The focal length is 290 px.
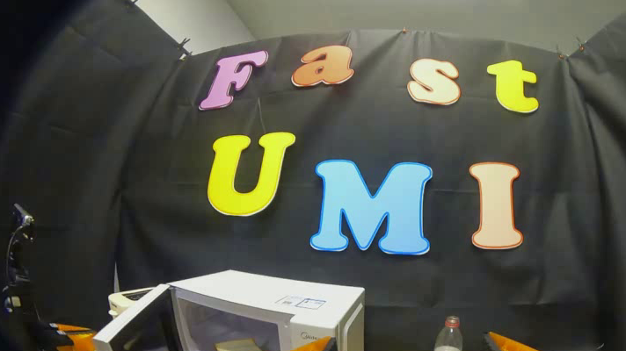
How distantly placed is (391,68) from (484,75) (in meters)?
0.344

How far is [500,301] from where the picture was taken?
57.3 centimetres

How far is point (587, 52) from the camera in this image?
1.983ft

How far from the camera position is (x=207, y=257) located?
890 millimetres

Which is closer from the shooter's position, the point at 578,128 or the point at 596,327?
the point at 596,327

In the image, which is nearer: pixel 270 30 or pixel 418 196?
pixel 418 196

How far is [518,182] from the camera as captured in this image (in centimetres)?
67.7

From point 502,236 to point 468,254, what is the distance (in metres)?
0.123

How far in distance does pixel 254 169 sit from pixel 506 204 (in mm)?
808

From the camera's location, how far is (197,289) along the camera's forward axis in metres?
0.510

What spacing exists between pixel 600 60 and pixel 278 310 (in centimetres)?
130.4

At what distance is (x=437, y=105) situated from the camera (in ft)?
2.779

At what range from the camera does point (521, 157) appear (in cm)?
69.7

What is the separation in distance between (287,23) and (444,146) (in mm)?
2353

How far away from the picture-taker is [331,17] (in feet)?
7.359

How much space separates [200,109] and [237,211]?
557mm

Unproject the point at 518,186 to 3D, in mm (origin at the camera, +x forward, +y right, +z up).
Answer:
(672, 601, -16)

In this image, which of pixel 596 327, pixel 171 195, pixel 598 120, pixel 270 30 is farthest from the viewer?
pixel 270 30

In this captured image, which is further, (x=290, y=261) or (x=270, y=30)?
(x=270, y=30)

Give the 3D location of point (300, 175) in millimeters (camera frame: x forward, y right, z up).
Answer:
(885, -41, -1)

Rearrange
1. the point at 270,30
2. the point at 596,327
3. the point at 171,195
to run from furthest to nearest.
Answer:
the point at 270,30 > the point at 171,195 > the point at 596,327

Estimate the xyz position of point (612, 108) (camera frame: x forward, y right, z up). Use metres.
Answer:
(0.494, 0.896, 0.325)

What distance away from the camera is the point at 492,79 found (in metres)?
0.830
